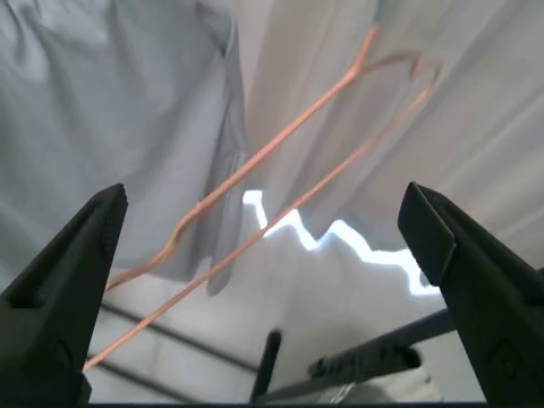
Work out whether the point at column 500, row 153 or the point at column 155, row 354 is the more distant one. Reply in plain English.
Of the point at column 500, row 153 and the point at column 155, row 354, the camera is farther from the point at column 155, row 354.

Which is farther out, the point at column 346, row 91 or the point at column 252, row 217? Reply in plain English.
Comparing the point at column 252, row 217 and the point at column 346, row 91, the more distant object is the point at column 252, row 217.

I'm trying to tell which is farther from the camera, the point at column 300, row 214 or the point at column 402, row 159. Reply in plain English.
When the point at column 300, row 214 and the point at column 402, row 159 are compared by camera distance, the farther is the point at column 300, row 214.

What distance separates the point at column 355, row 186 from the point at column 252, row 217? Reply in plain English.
The 3D distance between the point at column 355, row 186 and the point at column 252, row 217 comes to 414 millimeters.

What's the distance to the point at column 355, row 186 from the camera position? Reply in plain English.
The point at column 355, row 186 is at a depth of 1083 millimeters.

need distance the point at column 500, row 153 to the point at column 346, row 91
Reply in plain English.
The estimated distance from the point at column 346, row 91 to the point at column 500, row 153 is 376 millimeters.

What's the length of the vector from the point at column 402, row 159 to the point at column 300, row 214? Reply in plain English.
The straight-line distance between the point at column 402, row 159 and the point at column 300, row 214 is 440 millimeters.

